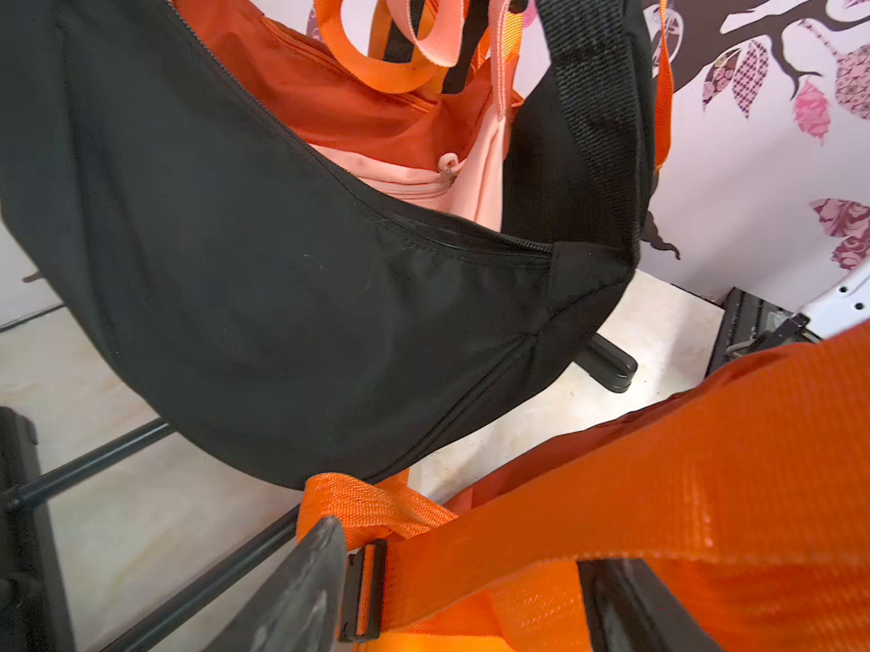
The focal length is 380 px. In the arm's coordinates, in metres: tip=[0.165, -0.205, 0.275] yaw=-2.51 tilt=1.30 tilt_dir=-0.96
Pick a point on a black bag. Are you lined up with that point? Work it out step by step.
Black bag: at (325, 322)
Going straight down, the gripper lands at: (455, 539)
Error right in the picture ≈ -0.066 m
Error up in the picture ≈ 0.114 m
Picture right, in the arm's axes = (cos(yaw), sin(yaw)) = (cos(-2.51), sin(-2.51)) = (-0.807, -0.590)
Picture up, in the arm's axes = (-sin(yaw), cos(yaw)) = (0.590, -0.807)
Move = error right * picture right + error up * picture up = -0.066 * (-0.807, -0.590) + 0.114 * (0.590, -0.807) = (0.121, -0.053) m
Target = tip + move = (0.165, -0.205) + (0.121, -0.053) = (0.286, -0.258) m
Distance to move = sqrt(0.121^2 + (-0.053)^2) = 0.132 m
Lined up (within 0.02 m)? 0.132 >= 0.02, so no
